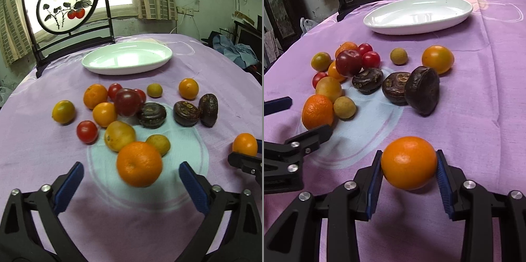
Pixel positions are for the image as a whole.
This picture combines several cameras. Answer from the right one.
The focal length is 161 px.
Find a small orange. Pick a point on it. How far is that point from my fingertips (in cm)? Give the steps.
Where the fingertips would meet: at (412, 158), depth ~ 12.9 cm
Small orange: at (409, 163), depth ~ 9.4 cm
Ahead = object depth - fingertip depth = 9.4 - 12.9 = -3.5 cm
Right of the fingertips ~ -0.2 cm
Down from the fingertips ~ -0.7 cm
Straight-line distance = sqrt(ahead**2 + right**2 + down**2) = sqrt((-3.5)**2 + (-0.2)**2 + (-0.7)**2) = 3.6 cm
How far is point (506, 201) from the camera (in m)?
0.061
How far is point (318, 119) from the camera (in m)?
0.155
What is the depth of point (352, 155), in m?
0.149
